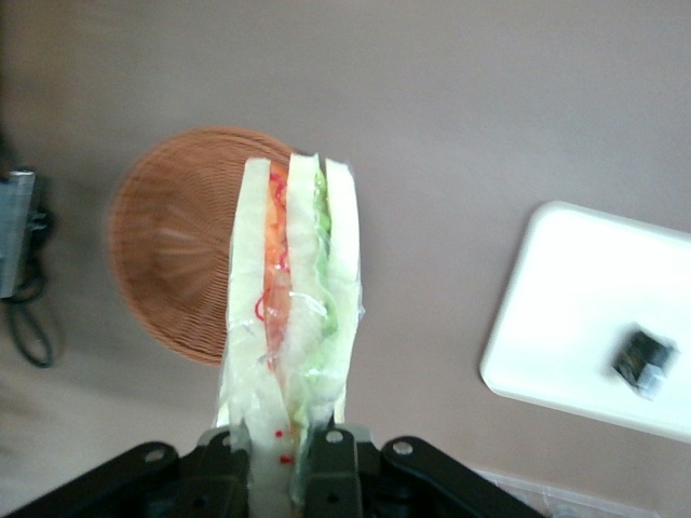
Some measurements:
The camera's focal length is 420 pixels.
Is point 332,257 at a shallower depth than point 512,482? Answer yes or no. yes
Need depth of point 64,487 from the camera. Tell me briefly. 9.3 cm or so.
Compare the depth of point 470,477 and point 298,38; which is closer to the camera? Tell me briefly. Pretty sure it's point 470,477.
